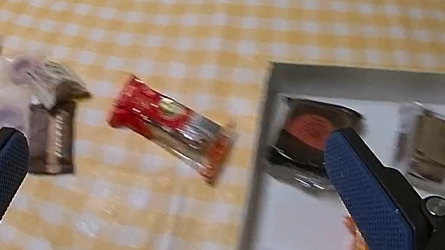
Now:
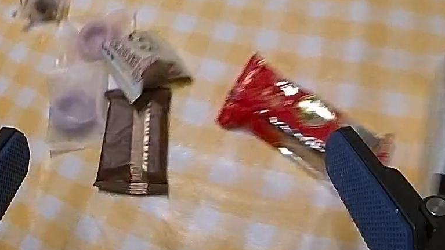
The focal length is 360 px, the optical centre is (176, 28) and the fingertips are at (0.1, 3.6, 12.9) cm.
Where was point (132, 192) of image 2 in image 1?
[49, 171]
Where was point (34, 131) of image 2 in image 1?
out of view
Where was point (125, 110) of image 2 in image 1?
[43, 115]
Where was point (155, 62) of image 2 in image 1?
[64, 82]
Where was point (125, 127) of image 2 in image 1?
[43, 127]
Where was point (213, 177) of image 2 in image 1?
[105, 160]
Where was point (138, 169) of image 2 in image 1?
[53, 155]
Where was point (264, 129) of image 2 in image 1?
[139, 125]
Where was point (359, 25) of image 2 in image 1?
[214, 53]
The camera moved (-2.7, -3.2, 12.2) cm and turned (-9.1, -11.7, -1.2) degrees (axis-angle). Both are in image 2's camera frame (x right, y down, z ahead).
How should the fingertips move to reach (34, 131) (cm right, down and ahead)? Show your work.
Match in image 1: out of view, so can't triangulate
Depth by eye ~ 29.3 cm
Right of the camera ~ -12.6 cm
Down from the camera ~ 9.2 cm
Offset = (right, down, depth) - fingertips = (-12.6, 9.2, 29.3) - (0.1, 3.6, 12.9) = (-12.7, 5.6, 16.4) cm
Between the fingers? no
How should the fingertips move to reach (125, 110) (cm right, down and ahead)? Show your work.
Match in image 1: (43, 115)
Lens distortion: too large to triangulate
Depth by eye ~ 27.5 cm
Right of the camera ~ -4.0 cm
Down from the camera ~ 6.5 cm
Offset = (right, down, depth) - fingertips = (-4.0, 6.5, 27.5) - (0.1, 3.6, 12.9) = (-4.1, 2.9, 14.6) cm
Between the fingers? no
